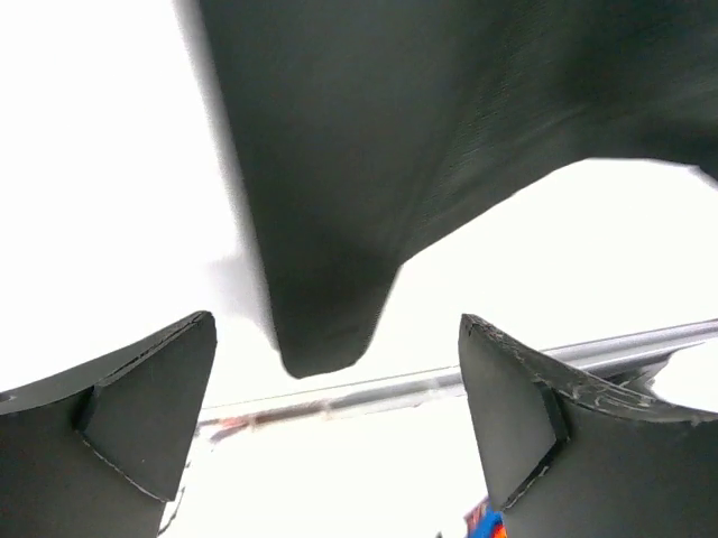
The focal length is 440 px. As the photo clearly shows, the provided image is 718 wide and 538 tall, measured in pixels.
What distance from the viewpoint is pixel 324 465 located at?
0.33 meters

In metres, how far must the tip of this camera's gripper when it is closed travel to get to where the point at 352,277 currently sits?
0.04

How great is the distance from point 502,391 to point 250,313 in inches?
4.33

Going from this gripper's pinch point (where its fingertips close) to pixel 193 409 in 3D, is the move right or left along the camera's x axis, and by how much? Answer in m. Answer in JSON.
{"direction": "left", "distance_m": 0.041}

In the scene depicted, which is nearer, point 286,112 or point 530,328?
point 286,112

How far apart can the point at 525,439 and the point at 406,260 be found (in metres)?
0.12

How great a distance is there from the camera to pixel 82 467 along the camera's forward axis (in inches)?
3.05

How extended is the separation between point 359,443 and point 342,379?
95 mm

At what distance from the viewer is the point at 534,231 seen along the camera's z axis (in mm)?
232

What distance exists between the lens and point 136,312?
0.515ft

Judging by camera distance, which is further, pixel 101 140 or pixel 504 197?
pixel 504 197

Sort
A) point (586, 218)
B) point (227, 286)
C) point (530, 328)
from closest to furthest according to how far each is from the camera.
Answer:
point (227, 286)
point (586, 218)
point (530, 328)

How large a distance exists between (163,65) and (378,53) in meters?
0.06

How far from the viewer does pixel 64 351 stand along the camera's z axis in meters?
0.16

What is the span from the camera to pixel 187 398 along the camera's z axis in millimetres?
125

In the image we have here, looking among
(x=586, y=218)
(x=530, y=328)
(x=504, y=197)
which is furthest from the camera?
(x=530, y=328)

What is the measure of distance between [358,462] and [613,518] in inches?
12.12

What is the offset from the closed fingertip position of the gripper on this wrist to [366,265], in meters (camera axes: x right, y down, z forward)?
(0.012, -0.020, 0.035)

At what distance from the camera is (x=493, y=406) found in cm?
11.2

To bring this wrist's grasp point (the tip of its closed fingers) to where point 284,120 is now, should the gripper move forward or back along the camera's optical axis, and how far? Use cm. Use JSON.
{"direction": "back", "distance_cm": 2.2}

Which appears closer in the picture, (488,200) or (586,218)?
(488,200)

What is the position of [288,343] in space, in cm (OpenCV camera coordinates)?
(-2.8, 3.2, 19.9)

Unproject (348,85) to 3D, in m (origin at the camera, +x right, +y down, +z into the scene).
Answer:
(-0.001, -0.054, 0.126)

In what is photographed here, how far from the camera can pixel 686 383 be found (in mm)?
712

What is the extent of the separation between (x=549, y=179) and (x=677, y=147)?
0.226 ft

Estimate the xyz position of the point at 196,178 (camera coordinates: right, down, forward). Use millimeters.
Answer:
(-46, -28, 131)

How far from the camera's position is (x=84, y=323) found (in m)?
0.15
